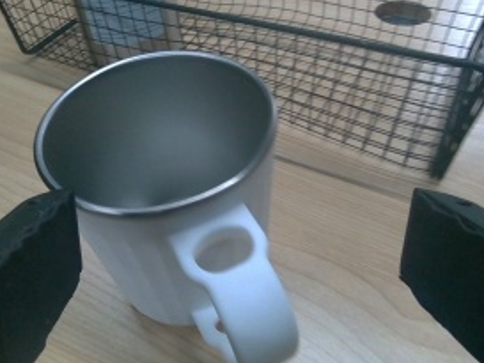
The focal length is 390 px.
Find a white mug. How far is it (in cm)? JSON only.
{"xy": [174, 211], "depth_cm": 11.8}
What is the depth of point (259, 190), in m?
0.14
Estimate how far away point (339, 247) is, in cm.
20.9
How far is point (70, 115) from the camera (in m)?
0.16
